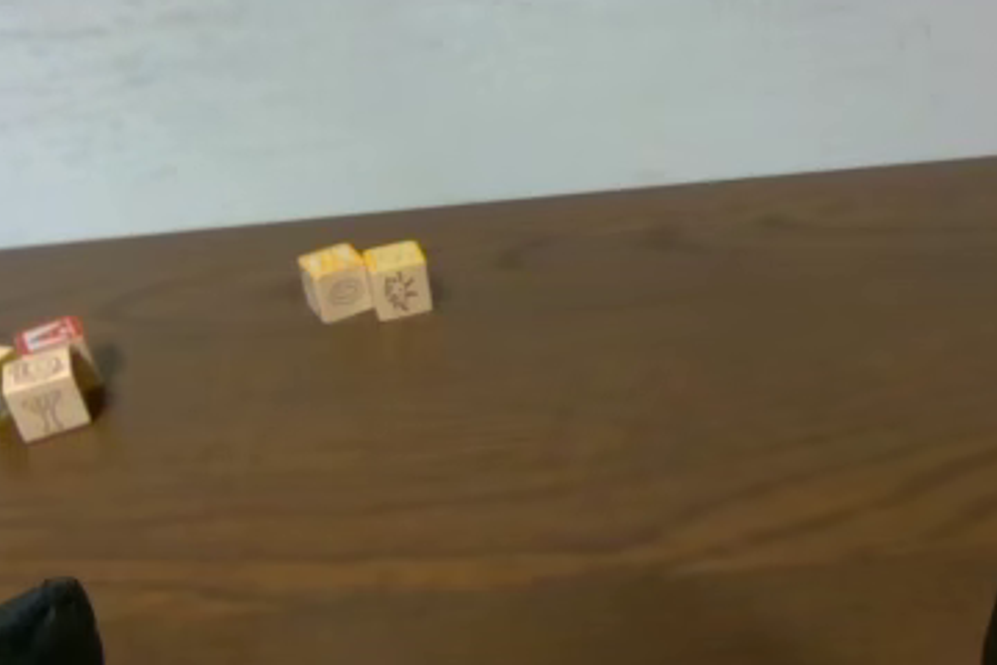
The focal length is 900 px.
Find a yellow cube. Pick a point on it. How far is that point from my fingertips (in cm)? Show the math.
Where the fingertips would meet: at (521, 653), depth ≈ 9.5 cm
Yellow cube: at (394, 261), depth ≈ 47.7 cm
Forward = object depth - fingertip depth = 47.7 - 9.5 = 38.2 cm
Right of the fingertips ≈ -6.8 cm
Down from the fingertips ≈ -6.7 cm
Distance = sqrt(forward^2 + right^2 + down^2) = sqrt(38.2^2 + (-6.8)^2 + (-6.7)^2) = 39.4 cm
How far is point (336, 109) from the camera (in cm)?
56.6
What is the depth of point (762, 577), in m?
0.313
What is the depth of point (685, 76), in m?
0.561
